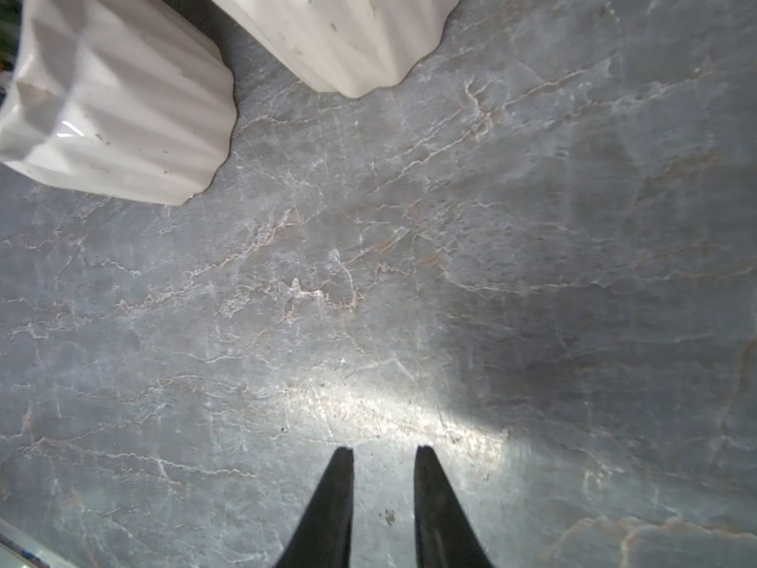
**Along the gripper's pointing direction, would the white pot near column 348, row 34 lie beyond a 20 centimeters advance? (Y/N)**
N.

**Estimate the vertical offset, in the gripper frame, from the end-effector axis to the white pot near column 348, row 34. [centimetres]**
up by 10.4

**Left/right offset of the white pot near column 348, row 34 with respect to the end effector, in centimetres?**
left by 1.1

